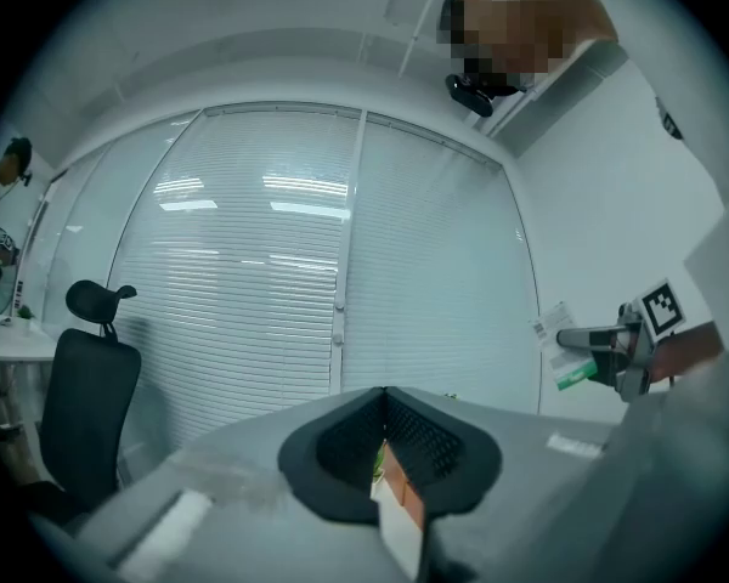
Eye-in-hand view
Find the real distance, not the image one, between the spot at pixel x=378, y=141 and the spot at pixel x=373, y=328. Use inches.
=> 35.9 inches
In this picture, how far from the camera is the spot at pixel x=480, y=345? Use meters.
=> 0.669 meters
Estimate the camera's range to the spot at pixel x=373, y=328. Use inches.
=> 24.2 inches
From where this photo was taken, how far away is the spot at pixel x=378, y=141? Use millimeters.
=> 779 millimeters
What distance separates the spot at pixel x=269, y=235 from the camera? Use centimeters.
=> 59.9 centimeters
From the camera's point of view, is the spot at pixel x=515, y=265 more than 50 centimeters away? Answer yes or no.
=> yes
